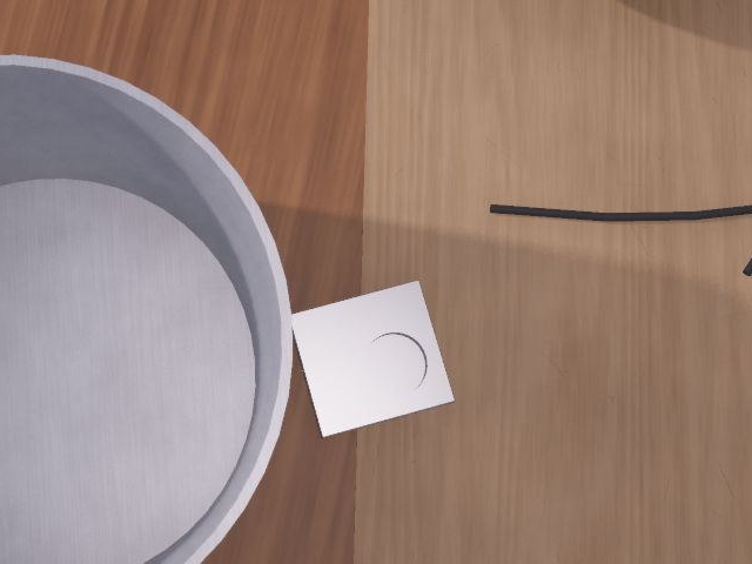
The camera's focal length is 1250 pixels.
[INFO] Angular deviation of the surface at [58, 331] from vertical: 90°
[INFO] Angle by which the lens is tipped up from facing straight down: 11°
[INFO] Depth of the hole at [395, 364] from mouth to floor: 0.7 centimetres
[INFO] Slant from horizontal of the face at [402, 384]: 0°
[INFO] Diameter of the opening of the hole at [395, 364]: 2.8 centimetres
